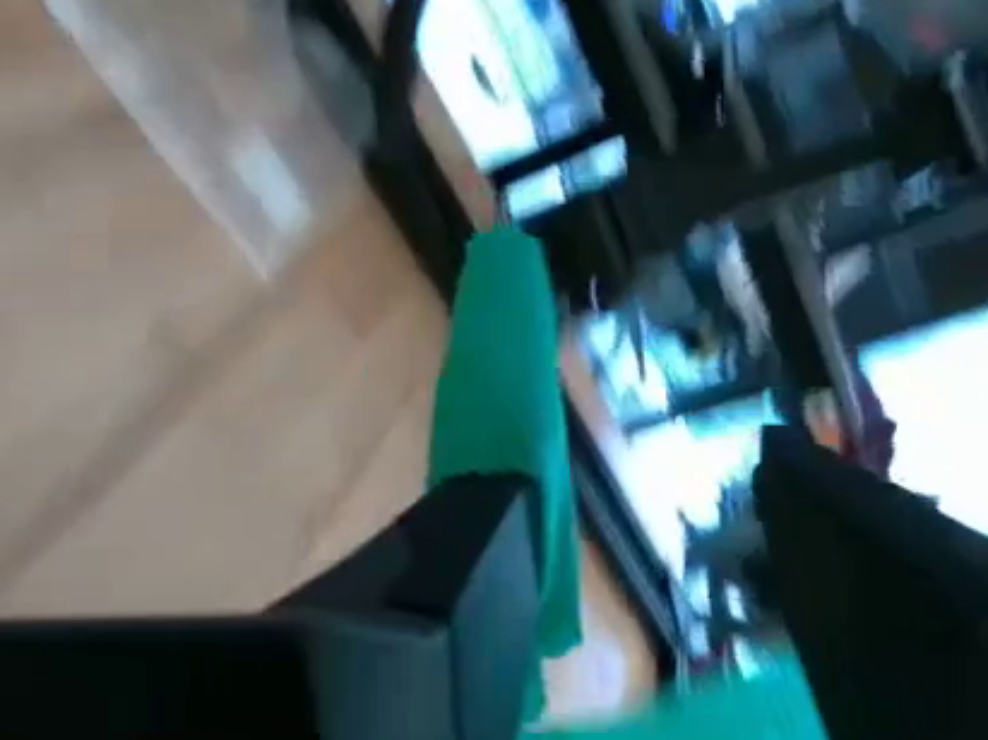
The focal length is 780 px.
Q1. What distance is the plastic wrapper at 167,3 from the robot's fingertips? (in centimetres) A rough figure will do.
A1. I'd put it at 39 cm.

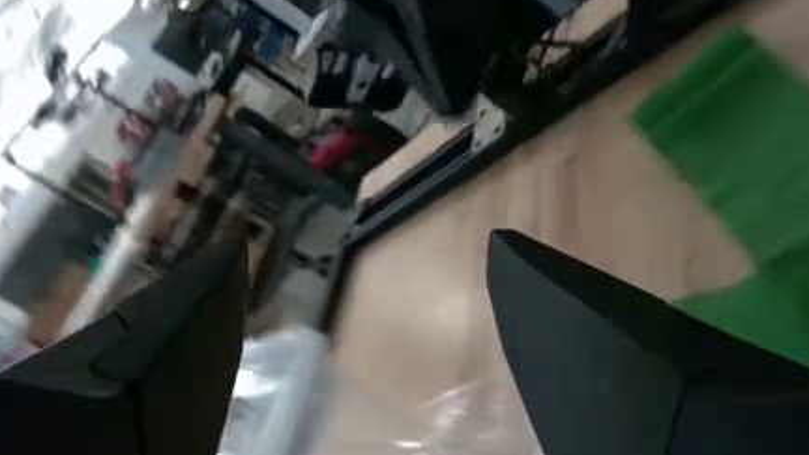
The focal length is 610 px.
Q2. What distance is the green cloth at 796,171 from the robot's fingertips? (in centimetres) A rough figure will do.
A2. I'd put it at 40 cm.

